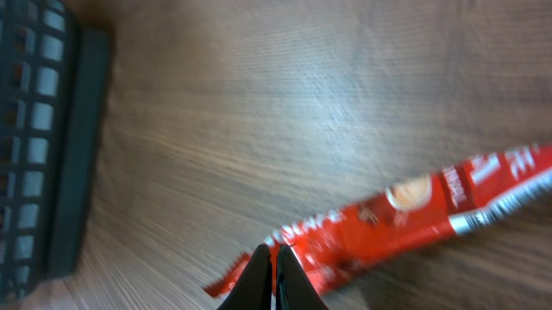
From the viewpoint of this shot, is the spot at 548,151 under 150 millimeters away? yes
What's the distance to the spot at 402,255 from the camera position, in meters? 0.103 meters or so.
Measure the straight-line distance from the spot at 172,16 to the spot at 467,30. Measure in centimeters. Straight line: 21.2 centimeters.
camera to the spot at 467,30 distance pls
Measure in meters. The spot at 467,30 sits about 0.095 meters away.
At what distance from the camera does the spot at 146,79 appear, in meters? Estimated at 0.250 meters.
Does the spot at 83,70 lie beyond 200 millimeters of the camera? yes
